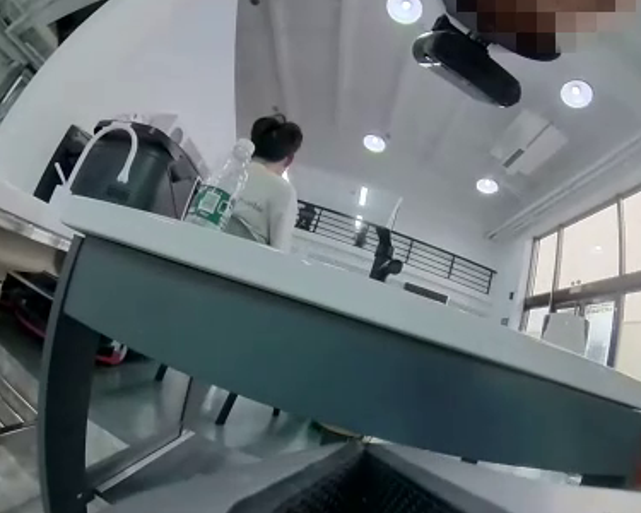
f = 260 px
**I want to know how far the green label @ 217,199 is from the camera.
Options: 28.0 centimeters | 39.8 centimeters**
39.8 centimeters

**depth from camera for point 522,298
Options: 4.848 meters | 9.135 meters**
4.848 meters

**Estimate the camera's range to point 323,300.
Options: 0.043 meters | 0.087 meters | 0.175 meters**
0.175 meters

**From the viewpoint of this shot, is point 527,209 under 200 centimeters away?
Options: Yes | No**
No

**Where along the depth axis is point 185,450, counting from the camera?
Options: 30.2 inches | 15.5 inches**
15.5 inches

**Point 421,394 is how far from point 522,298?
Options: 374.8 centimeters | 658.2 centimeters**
658.2 centimeters

